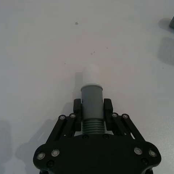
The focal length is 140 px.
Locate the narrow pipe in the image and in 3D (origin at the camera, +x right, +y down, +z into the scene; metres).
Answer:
(91, 95), at (0.005, 0.009, 0.160)

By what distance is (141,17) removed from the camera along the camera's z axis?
264 millimetres

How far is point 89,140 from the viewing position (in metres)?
0.11

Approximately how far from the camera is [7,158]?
0.488 ft

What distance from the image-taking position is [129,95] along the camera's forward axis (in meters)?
0.19

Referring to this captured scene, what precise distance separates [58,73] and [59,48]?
0.136 feet

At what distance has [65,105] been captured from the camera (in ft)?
0.58

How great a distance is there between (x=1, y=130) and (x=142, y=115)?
0.560 ft

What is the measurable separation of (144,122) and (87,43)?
140 mm

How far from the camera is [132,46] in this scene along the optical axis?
233 millimetres

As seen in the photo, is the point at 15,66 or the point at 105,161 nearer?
the point at 105,161

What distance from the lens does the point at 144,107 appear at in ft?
0.62

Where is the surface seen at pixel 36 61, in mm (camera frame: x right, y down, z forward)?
(-69, -35, 197)

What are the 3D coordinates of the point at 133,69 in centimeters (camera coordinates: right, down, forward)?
(6.9, -2.6, 21.3)

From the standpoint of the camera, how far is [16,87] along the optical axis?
180 mm

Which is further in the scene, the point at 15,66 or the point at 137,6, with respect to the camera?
the point at 137,6

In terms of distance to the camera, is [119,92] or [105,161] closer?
[105,161]

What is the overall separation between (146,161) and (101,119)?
6.1 centimetres
